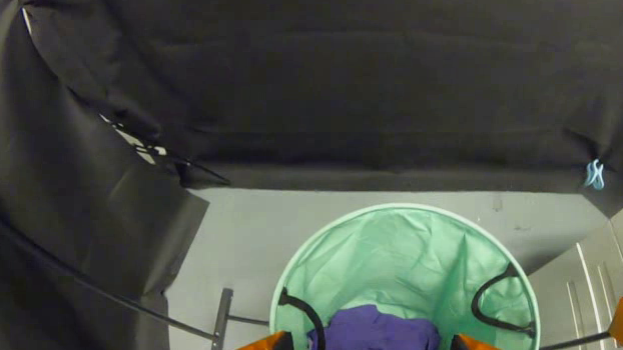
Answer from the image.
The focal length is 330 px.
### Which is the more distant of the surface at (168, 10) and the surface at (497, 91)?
the surface at (497, 91)

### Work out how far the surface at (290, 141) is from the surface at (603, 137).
0.882 metres

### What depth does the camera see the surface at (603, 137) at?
0.620 metres

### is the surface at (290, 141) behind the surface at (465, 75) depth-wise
yes

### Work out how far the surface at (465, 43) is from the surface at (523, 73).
0.161 metres

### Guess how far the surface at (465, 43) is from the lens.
0.513 metres

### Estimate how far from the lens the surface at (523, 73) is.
0.539 metres

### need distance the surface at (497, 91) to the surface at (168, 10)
0.702 metres

